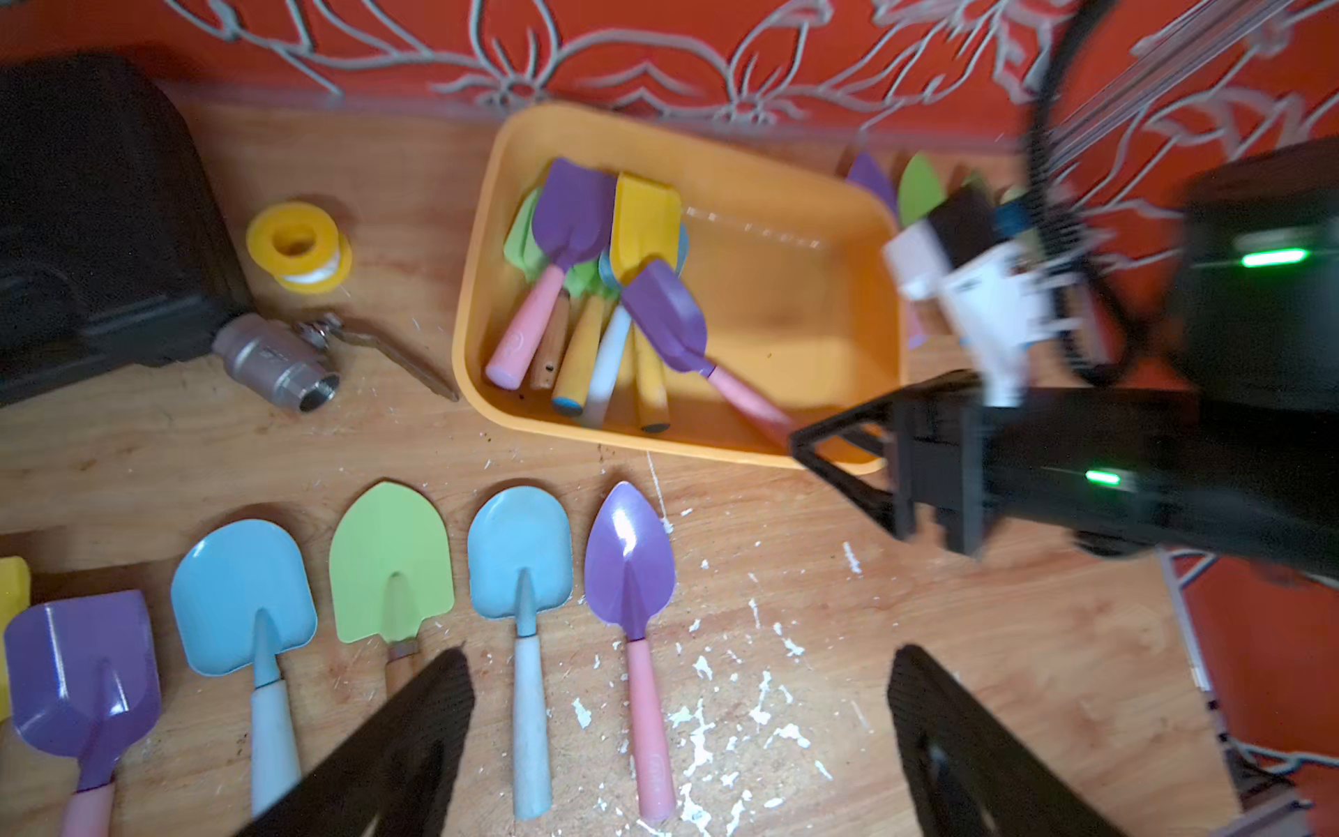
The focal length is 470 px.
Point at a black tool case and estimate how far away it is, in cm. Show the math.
Pixel: (123, 286)
Edge pixels: (125, 61), (125, 364)
Size in the image = 364 - 61 = 303 px
True size ~ 18.5 cm
Distance = focal length * true size / size in the image = 470 * 18.5 / 303 = 28.7 cm
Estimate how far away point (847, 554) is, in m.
0.427
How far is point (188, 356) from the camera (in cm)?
32.2
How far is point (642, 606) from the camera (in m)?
0.369
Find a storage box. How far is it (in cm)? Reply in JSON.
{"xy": [788, 280], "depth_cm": 47.2}
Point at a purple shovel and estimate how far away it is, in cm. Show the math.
Pixel: (657, 300)
Edge pixels: (637, 276), (761, 432)
Size in the image = sqrt((761 - 637)**2 + (432 - 276)**2) = 199 px
True size ~ 16.5 cm
Distance = focal length * true size / size in the image = 470 * 16.5 / 199 = 39.0 cm
